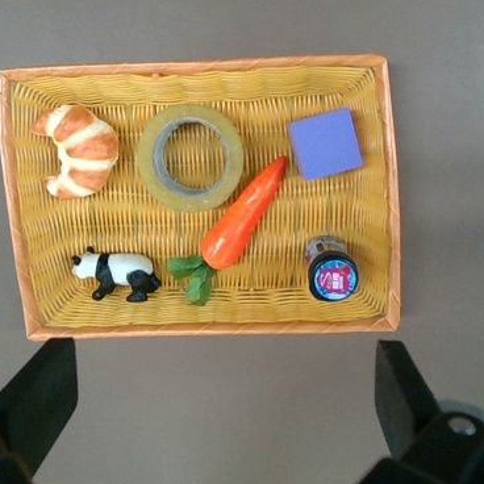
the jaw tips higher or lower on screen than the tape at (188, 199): Lower
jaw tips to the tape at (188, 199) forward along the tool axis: 36.3 cm
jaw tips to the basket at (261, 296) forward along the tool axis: 40.1 cm
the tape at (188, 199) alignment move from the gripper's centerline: Left: 6.2 cm / up: 0.9 cm
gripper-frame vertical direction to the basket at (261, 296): Down
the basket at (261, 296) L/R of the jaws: Right
